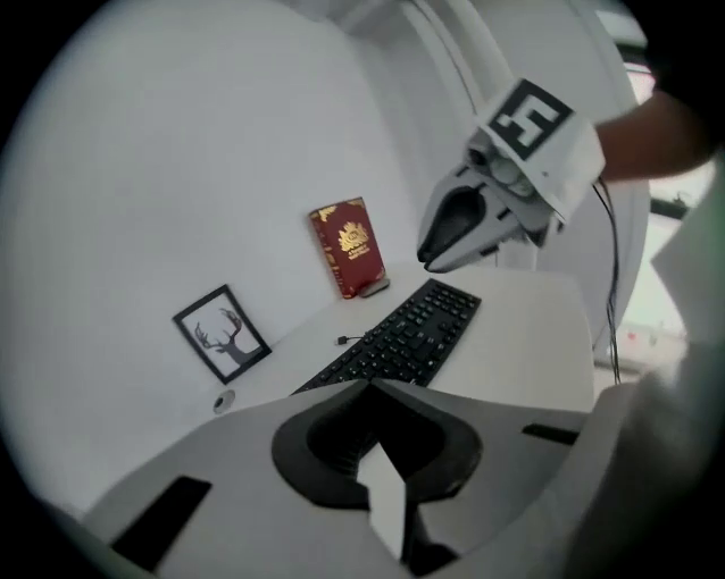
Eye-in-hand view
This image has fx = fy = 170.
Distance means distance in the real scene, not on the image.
pixel (332, 355) distance from pixel (219, 308): 28.7 centimetres.
pixel (411, 311) depth from viewpoint: 31.2 centimetres.
pixel (363, 317) vs pixel (318, 258) closest: Pixel (363, 317).
